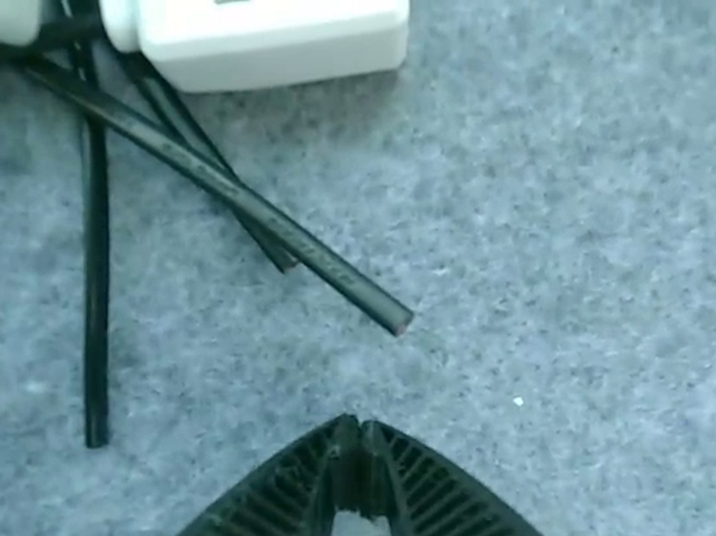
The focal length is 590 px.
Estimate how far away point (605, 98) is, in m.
0.13
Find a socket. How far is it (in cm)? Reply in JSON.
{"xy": [273, 37], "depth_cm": 10.7}
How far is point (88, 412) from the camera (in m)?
0.12
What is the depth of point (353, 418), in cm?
12.5
